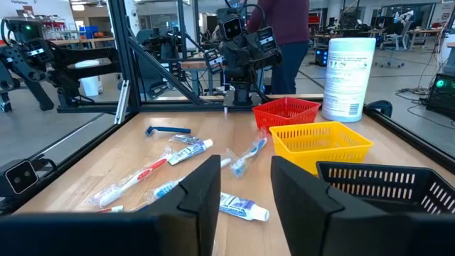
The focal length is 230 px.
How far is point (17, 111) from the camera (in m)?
3.386
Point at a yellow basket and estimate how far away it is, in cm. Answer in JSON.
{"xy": [308, 143], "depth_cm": 47.0}
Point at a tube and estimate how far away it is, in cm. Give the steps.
Position in the image: (200, 146)
Edges: (169, 162), (212, 141)
Span in the image = √((212 − 169)² + (162 − 141)²) = 48 px
True span ≈ 10.5 cm
Distance from the camera = focal length × true span / span in the image = 230 × 10.5 / 48 = 50.3 cm
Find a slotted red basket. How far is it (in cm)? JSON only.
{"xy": [286, 111], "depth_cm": 67.0}
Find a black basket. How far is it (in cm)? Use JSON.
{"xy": [402, 188], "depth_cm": 33.2}
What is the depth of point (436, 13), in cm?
396.4
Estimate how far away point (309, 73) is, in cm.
446.9
